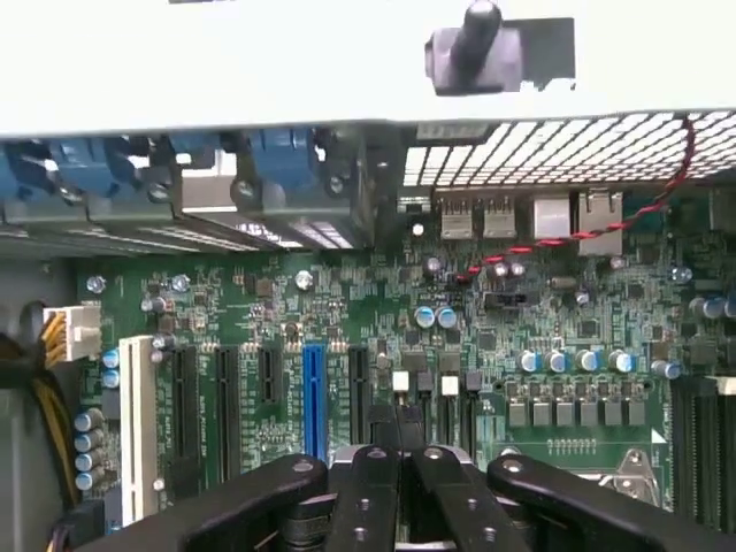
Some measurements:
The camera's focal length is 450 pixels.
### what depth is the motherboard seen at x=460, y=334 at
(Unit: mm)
208 mm, roughly.

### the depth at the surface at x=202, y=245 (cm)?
Around 17 cm.

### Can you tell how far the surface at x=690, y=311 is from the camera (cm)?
Its depth is about 20 cm.

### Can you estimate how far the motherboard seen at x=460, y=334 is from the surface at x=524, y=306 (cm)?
Estimated: 3 cm.

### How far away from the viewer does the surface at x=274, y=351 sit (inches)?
Close to 8 in.

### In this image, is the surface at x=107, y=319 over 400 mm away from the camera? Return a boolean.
False

